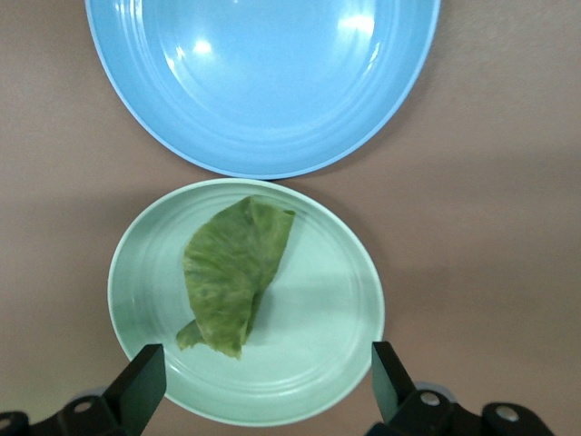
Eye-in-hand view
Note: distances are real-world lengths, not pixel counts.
> Say how far point (x=30, y=324) is from point (x=242, y=91).
It comes to 269 mm.
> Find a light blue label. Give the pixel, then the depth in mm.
I don't see the light blue label anywhere in the frame.
> Point to the dark green lettuce.
(x=235, y=272)
